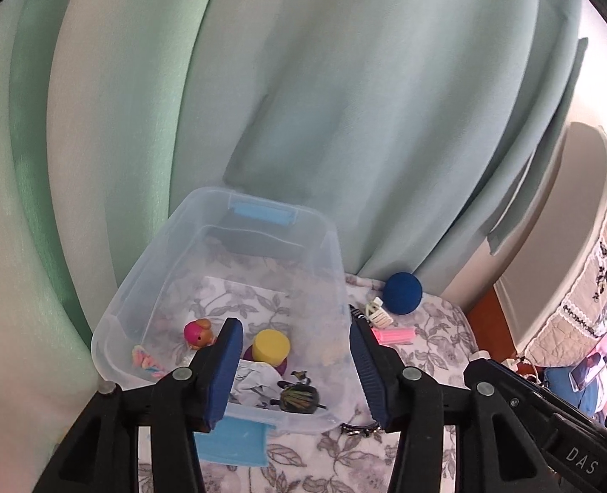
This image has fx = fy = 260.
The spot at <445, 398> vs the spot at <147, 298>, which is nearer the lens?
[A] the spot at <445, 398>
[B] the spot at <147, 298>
A
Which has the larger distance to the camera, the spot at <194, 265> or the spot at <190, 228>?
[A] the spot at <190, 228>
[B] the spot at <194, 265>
B
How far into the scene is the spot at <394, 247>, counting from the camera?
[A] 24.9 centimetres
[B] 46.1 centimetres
B
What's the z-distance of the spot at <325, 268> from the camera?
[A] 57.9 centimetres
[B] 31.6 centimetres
B
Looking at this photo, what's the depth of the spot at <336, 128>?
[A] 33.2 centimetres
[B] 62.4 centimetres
A
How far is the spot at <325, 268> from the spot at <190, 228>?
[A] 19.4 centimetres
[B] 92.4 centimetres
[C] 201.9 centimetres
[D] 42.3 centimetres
A
